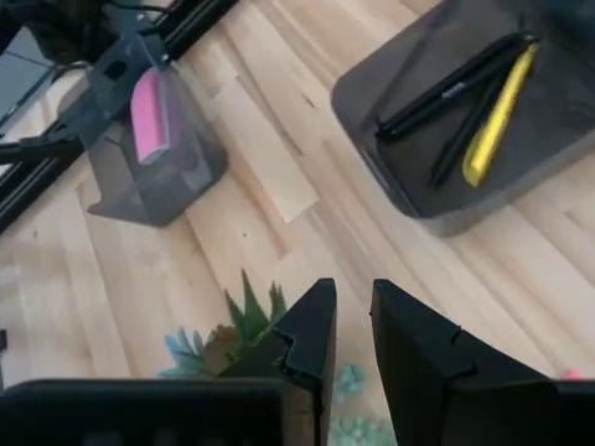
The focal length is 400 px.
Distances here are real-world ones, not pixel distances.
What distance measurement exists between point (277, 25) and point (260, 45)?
0.03 m

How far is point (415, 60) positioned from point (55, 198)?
51.7 centimetres

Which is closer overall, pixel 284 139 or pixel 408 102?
pixel 408 102

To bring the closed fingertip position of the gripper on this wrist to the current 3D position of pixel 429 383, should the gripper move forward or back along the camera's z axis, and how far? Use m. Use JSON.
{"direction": "back", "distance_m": 0.043}

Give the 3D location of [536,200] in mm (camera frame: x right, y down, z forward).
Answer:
(183, -18, 299)

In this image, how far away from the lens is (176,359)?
0.30m

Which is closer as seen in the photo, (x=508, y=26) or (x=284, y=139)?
(x=508, y=26)

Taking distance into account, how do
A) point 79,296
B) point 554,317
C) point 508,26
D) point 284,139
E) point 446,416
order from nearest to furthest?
point 446,416 < point 554,317 < point 508,26 < point 284,139 < point 79,296

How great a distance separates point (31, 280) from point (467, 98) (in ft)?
1.91

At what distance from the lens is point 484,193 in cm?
31.6

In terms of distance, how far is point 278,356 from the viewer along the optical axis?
6.5 centimetres

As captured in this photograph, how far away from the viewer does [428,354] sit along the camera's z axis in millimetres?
66

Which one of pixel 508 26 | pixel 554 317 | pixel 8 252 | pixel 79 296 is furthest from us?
pixel 8 252

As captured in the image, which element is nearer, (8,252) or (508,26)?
(508,26)

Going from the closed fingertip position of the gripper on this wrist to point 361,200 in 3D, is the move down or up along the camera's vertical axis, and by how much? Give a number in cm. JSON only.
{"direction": "up", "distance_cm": 4.0}

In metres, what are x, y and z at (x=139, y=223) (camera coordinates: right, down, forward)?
(-0.172, 0.001, 0.449)

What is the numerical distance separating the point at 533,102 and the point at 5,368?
26.42 inches

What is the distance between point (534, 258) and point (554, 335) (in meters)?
0.06

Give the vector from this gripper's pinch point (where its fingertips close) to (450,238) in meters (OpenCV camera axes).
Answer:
(0.108, -0.007, 0.212)

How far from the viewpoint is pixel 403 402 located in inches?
3.09

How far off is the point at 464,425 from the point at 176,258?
16.74 inches

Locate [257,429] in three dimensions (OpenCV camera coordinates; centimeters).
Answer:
(-0.4, 1.9, 3.6)

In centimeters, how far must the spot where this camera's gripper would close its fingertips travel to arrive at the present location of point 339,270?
25.0

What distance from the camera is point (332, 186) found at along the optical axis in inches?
15.14

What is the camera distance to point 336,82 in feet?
1.37

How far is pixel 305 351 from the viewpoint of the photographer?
0.217ft

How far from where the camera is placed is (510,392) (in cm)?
4.4
